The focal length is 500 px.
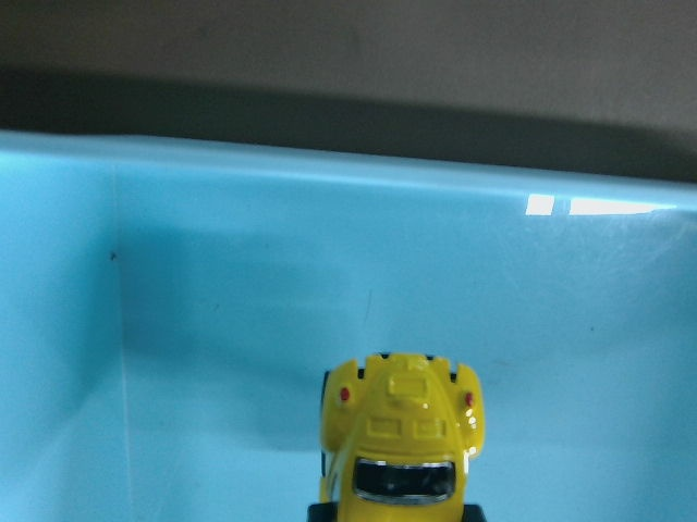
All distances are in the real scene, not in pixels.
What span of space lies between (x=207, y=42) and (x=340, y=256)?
3.75 inches

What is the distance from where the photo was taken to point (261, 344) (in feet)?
0.73

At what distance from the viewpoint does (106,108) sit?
7.40 inches

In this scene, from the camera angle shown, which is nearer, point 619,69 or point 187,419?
point 619,69

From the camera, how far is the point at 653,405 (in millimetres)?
243

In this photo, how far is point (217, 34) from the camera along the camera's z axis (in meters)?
0.18

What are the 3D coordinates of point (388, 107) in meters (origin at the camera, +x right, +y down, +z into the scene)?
(0.015, -0.058, 0.193)

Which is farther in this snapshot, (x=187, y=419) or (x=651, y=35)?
(x=187, y=419)

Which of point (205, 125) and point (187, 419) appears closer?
point (205, 125)

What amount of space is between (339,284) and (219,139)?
0.08 metres

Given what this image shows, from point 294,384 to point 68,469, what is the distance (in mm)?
96

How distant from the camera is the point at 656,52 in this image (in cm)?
19.1

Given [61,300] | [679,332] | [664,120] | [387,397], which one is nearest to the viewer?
[387,397]

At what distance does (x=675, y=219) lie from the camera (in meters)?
0.21

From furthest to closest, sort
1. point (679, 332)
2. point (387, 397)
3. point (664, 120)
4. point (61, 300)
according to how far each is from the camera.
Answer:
point (679, 332) → point (664, 120) → point (61, 300) → point (387, 397)

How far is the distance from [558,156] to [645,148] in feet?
0.12

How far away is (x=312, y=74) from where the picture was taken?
18.8 centimetres

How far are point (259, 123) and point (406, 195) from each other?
0.06 m

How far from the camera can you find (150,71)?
185 millimetres

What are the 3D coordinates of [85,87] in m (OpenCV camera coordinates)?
(-0.097, -0.064, 0.185)

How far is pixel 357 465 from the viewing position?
5.06 inches

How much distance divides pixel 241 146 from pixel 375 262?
0.07 m

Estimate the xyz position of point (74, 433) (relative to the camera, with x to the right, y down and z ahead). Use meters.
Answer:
(-0.109, 0.069, 0.200)
